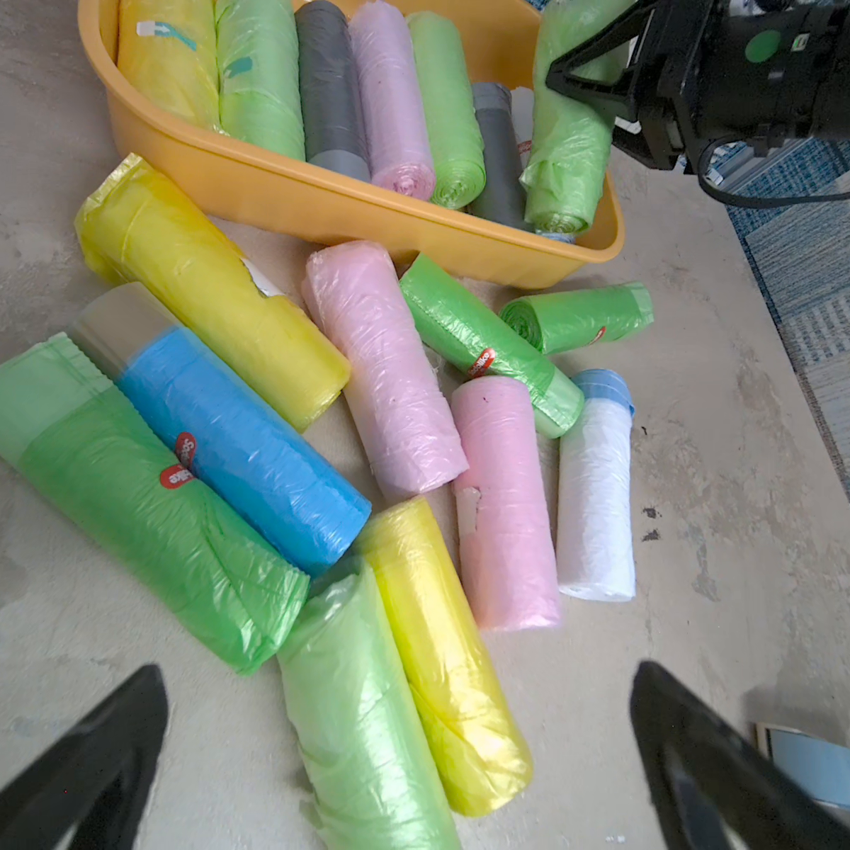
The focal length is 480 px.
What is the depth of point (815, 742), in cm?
31.5
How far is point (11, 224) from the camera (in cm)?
23.0
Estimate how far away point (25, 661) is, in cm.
18.1
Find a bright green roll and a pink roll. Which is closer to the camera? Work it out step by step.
Bright green roll: at (563, 320), depth ≈ 33.7 cm
Pink roll: at (506, 550), depth ≈ 25.0 cm
Depths: 25.0 < 33.7
Answer: pink roll
